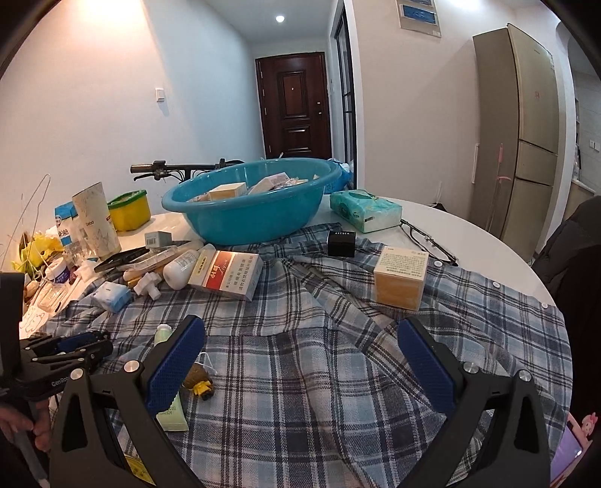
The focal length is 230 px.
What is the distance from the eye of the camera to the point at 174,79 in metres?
1.095

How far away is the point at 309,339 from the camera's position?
194 millimetres

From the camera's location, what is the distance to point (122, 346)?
0.196 metres

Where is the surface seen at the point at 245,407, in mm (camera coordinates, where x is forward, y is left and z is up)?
(155, 44, -129)

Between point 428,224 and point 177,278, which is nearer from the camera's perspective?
point 177,278

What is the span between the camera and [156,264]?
27.7 cm

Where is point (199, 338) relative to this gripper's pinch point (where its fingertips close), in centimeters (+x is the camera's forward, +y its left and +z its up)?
(-3.2, 4.9, -0.6)

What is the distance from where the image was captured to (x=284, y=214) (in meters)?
0.335

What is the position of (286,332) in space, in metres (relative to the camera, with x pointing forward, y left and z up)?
(0.214, 0.013, -0.079)

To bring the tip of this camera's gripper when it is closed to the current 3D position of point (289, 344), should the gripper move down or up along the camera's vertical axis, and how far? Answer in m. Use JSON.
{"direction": "down", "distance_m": 0.051}

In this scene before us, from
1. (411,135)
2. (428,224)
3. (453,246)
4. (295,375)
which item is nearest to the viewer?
(295,375)

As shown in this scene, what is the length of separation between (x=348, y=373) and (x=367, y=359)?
2.1 centimetres

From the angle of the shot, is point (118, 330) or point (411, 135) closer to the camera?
point (118, 330)

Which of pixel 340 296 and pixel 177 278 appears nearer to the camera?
pixel 340 296

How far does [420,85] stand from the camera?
3.524 feet

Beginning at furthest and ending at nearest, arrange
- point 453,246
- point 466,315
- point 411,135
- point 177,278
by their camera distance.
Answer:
point 411,135 → point 453,246 → point 177,278 → point 466,315

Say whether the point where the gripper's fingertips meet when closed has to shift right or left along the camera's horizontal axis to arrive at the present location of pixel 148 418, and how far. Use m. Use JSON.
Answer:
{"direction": "left", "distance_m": 0.043}

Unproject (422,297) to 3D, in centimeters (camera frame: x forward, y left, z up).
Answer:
(23.3, -14.0, -5.4)

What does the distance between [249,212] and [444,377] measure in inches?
11.40

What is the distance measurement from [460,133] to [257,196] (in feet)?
5.643

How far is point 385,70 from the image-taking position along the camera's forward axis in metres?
1.062

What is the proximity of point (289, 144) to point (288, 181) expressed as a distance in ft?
12.598

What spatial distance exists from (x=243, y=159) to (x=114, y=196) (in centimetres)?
209.0

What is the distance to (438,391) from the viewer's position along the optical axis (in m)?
0.062

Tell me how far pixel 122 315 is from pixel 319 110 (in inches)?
161.10

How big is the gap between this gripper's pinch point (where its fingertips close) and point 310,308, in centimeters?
11.4

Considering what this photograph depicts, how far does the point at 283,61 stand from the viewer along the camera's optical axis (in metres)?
2.933
